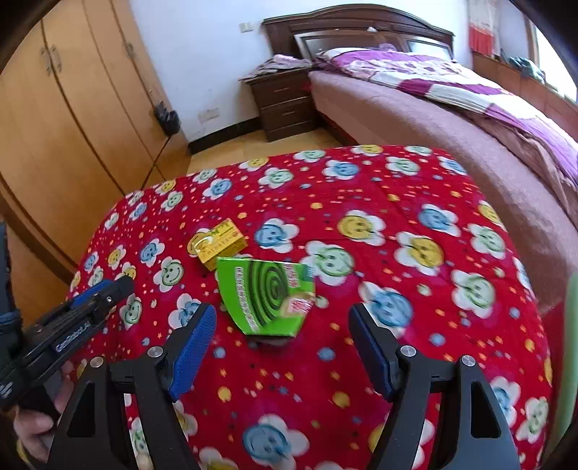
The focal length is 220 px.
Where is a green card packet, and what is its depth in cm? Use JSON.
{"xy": [267, 297], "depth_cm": 14.5}
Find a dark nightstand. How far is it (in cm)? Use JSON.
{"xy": [281, 95], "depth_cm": 129.7}
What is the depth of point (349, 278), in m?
0.15
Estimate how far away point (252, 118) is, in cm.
166.7
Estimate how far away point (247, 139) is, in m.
1.68
